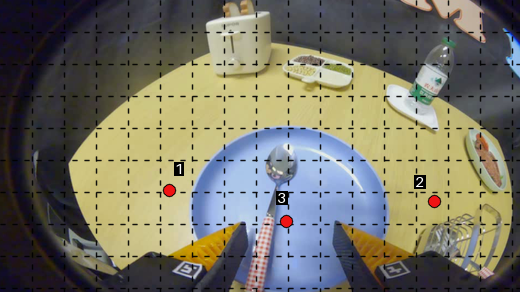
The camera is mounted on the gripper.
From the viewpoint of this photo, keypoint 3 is 17.4 centimetres away.
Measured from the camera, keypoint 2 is 15.6 centimetres away.
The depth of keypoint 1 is 22.0 centimetres.
